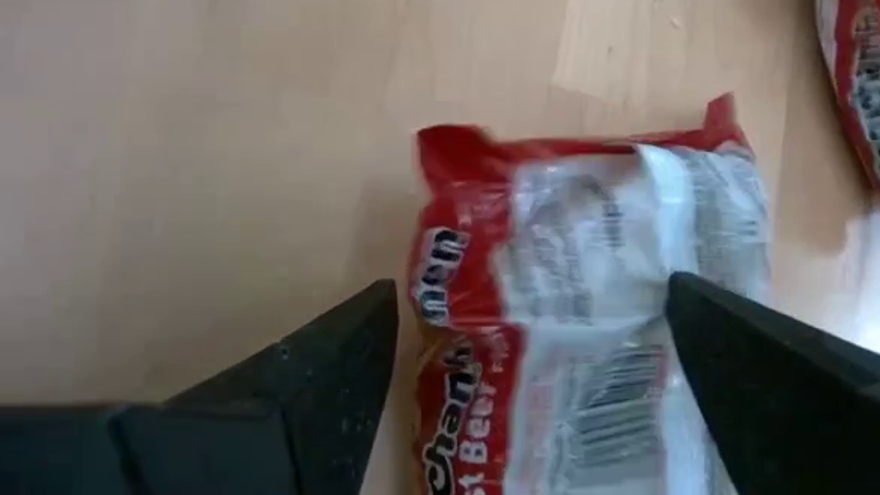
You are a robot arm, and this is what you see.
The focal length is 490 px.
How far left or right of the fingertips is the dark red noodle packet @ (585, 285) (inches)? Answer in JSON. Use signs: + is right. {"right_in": 0.5}
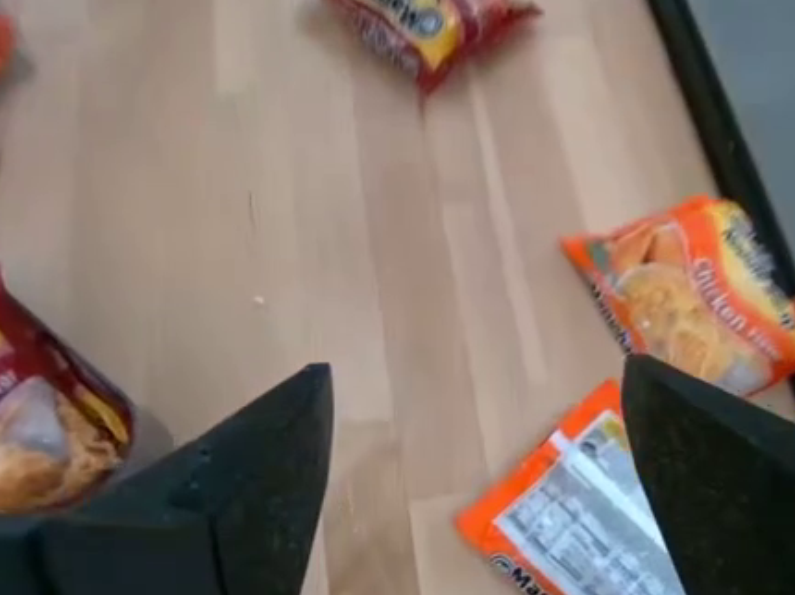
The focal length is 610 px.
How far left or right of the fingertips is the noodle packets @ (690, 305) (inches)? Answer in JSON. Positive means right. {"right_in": 5.9}
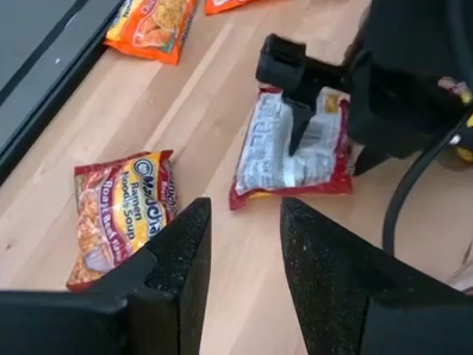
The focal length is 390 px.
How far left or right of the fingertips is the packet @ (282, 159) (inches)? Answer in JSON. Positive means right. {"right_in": 2.1}
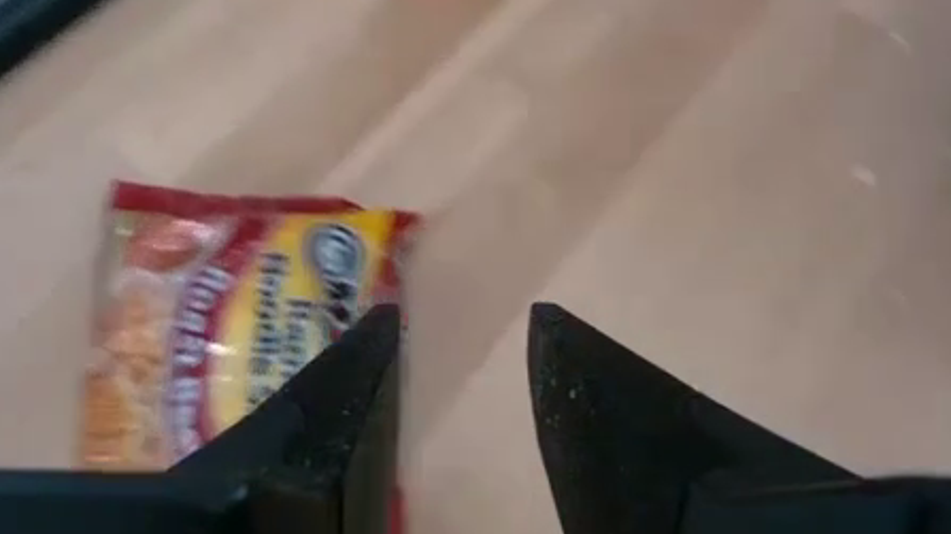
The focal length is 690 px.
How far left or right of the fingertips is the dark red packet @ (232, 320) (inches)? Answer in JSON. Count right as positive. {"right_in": -2.4}
